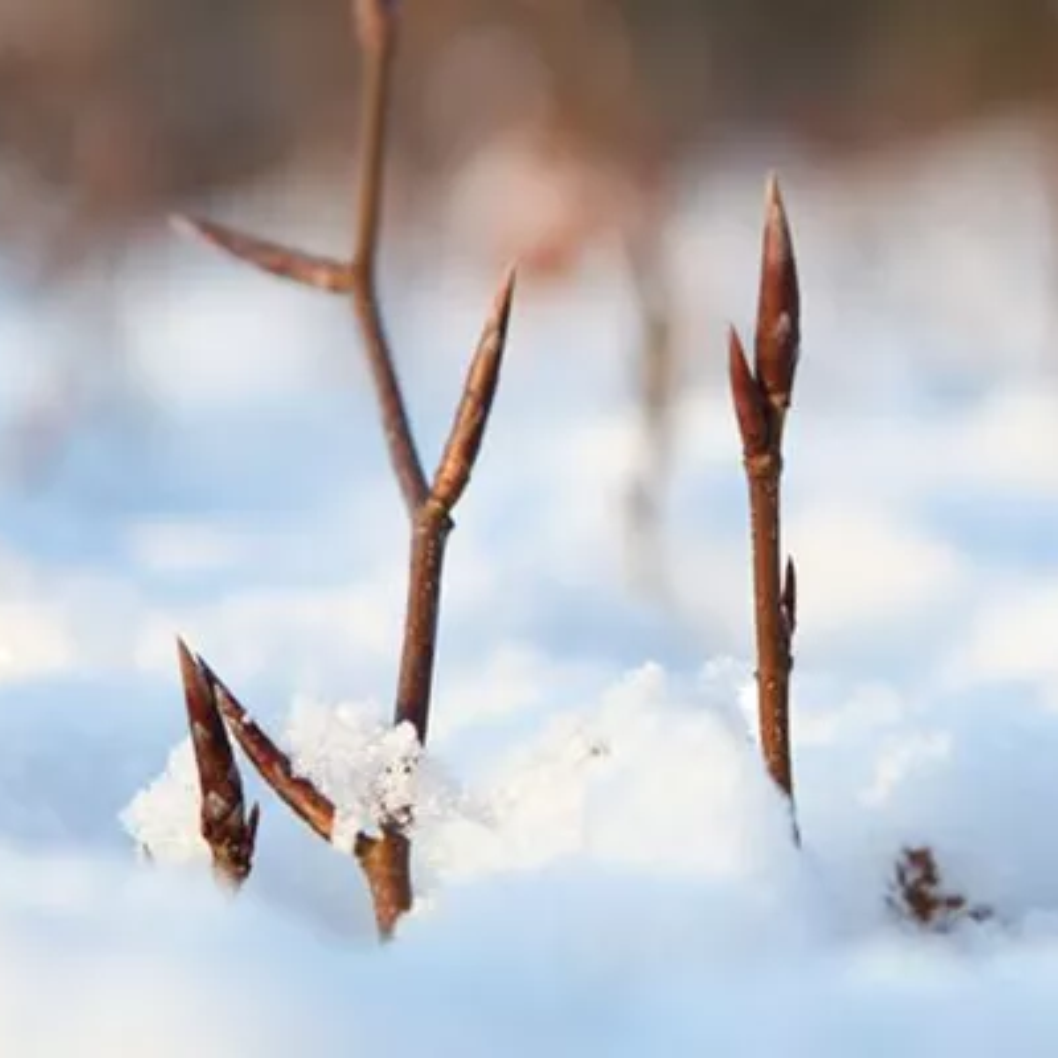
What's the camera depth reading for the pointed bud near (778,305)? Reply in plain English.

The z-distance from the camera to the pointed bud near (778,305) is 24 centimetres.

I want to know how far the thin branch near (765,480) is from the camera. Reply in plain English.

The range from the camera to the thin branch near (765,480) is 24 centimetres.

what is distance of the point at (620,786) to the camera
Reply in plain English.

From the viewpoint of this photo, the point at (620,786) is 25 centimetres away.

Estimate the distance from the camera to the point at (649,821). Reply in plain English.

In this image, the depth of the point at (649,821) is roughly 25 centimetres.

